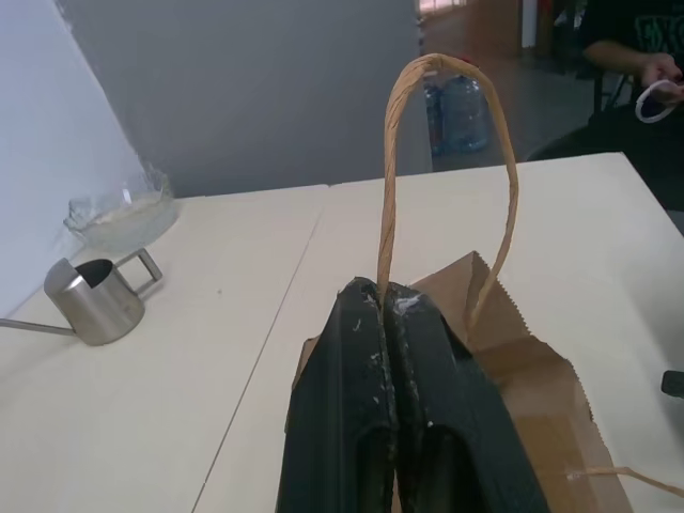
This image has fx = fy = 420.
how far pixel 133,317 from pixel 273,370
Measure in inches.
7.9
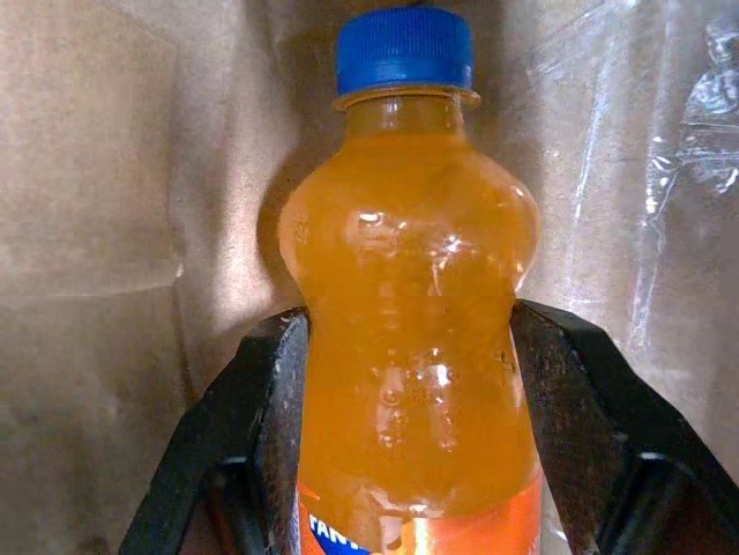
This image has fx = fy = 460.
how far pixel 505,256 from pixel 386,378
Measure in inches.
1.4
